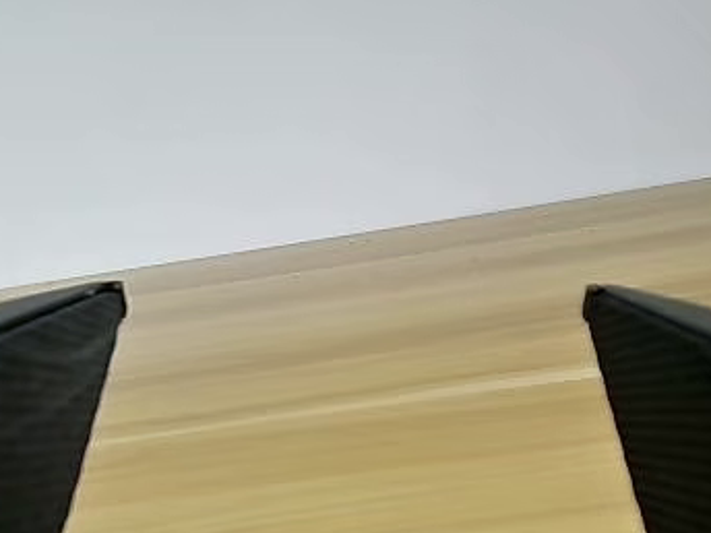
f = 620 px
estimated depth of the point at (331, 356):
37.4cm
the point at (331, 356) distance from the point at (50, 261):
38.0cm
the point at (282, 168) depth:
59.0cm
